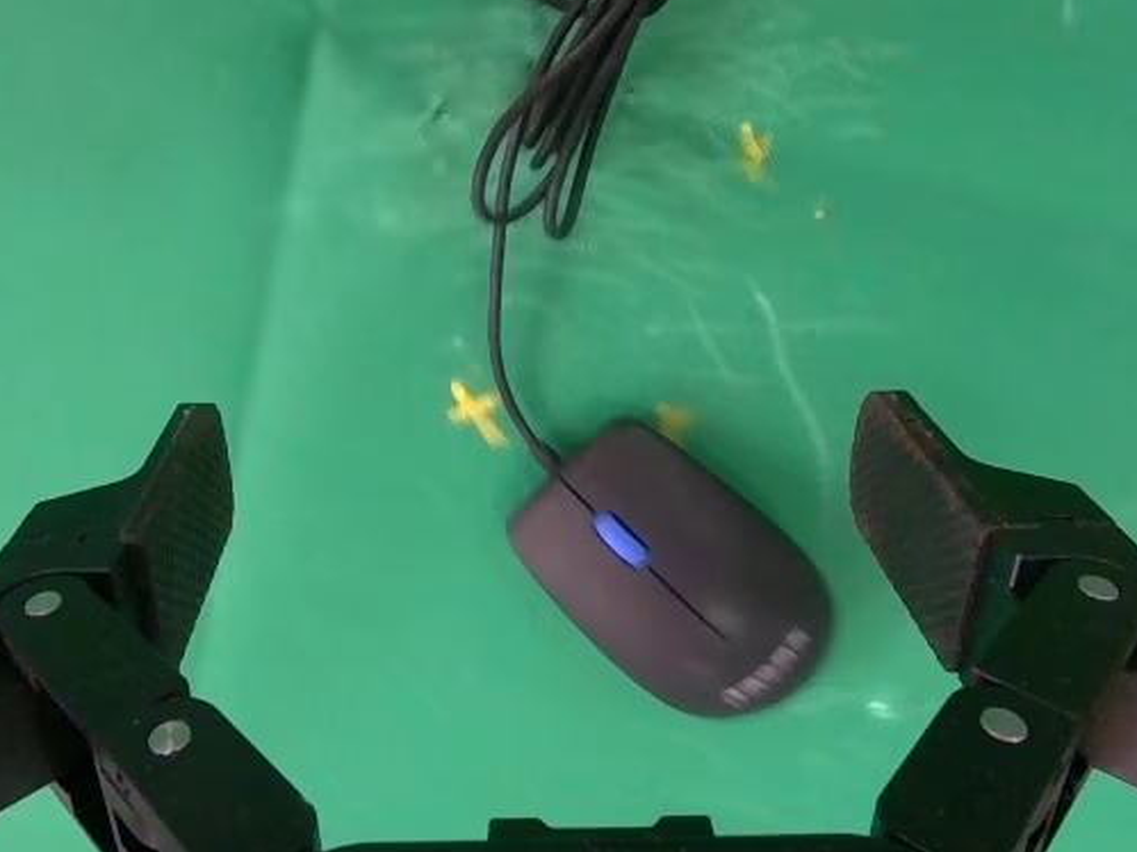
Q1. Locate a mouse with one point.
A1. <673, 566>

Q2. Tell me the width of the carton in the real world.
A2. I'd need a view that shows the carton, and this one doesn't.

